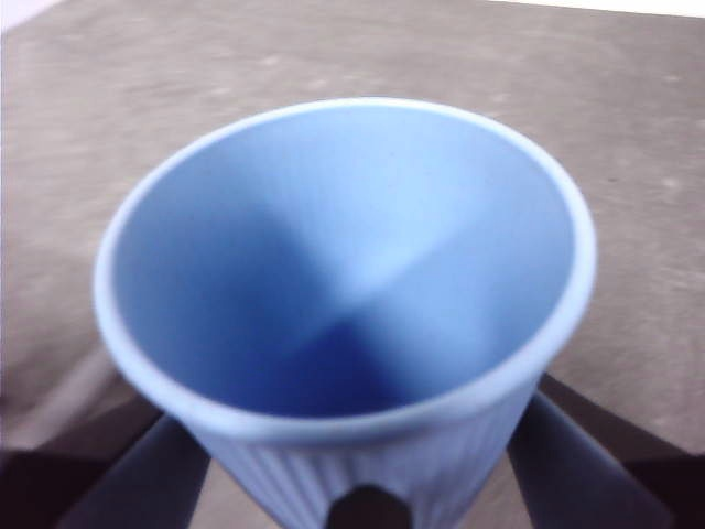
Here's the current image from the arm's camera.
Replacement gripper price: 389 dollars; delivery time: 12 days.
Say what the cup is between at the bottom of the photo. the dark gripper fingers
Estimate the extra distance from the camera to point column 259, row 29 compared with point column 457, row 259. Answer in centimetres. 48.5
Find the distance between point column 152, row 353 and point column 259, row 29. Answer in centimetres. 60.3
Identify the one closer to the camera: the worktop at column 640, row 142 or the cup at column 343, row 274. cup
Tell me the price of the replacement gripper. The replacement gripper costs 389 dollars.
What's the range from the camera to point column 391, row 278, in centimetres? 12.7
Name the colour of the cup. light blue
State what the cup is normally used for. holding drinks
